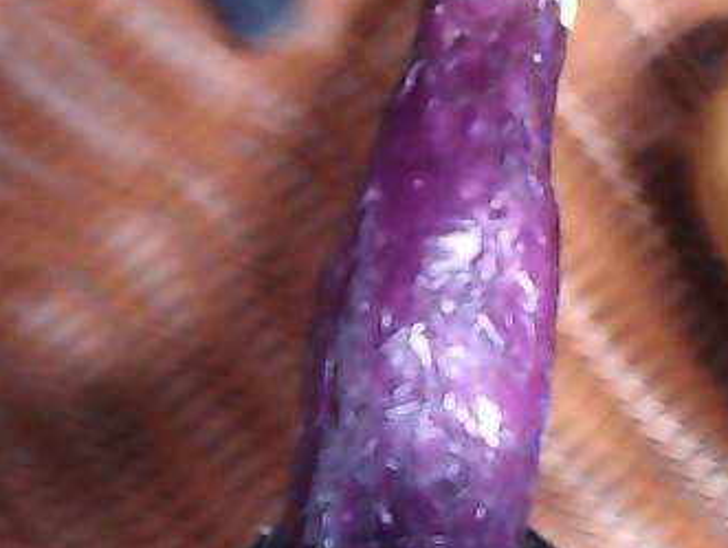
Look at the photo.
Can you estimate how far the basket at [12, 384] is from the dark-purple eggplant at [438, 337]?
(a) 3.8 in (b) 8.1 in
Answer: (a) 3.8 in
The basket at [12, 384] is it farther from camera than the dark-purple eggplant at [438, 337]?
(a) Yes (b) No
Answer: (a) Yes
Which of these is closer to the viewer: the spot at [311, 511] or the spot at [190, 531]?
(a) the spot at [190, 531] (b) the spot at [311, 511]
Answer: (b) the spot at [311, 511]
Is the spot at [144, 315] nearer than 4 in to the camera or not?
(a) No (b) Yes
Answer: (a) No
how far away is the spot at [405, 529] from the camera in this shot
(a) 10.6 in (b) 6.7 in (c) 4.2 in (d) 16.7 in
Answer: (c) 4.2 in
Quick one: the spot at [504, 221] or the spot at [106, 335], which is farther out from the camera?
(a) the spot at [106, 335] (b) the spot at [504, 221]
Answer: (a) the spot at [106, 335]
